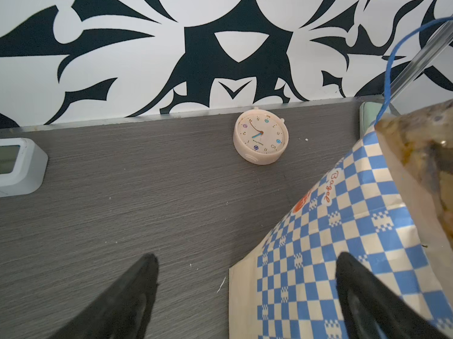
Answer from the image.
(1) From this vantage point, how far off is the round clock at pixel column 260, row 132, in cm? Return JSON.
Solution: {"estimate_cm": 45.7}
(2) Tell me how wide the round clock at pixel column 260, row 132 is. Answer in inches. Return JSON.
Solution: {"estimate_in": 4.8}
